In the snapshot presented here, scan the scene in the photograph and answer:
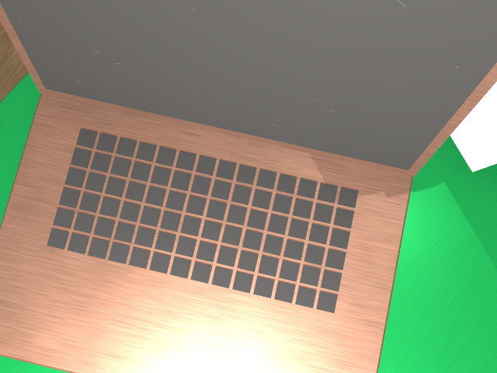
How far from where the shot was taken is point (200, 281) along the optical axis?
0.402 meters

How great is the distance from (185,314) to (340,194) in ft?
0.574

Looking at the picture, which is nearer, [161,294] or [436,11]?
[436,11]

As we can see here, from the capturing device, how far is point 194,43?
32.4cm

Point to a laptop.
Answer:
[224,176]

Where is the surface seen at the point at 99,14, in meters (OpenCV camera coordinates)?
(-0.104, -0.121, 0.318)

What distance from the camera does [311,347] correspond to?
395 mm

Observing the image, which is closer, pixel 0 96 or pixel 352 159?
pixel 352 159

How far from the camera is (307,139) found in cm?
39.9

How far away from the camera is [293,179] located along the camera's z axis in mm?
415

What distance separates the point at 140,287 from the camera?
40.3 centimetres

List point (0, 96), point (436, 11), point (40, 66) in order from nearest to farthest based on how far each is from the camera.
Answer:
point (436, 11) → point (40, 66) → point (0, 96)

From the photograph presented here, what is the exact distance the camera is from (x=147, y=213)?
16.17 inches

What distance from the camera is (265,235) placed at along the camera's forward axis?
0.409 m

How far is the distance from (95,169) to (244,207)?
141mm

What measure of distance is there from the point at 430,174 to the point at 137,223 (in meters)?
0.276

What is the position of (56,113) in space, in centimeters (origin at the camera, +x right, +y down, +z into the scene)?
(-18.0, -6.9, 42.5)

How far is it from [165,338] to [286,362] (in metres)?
0.108
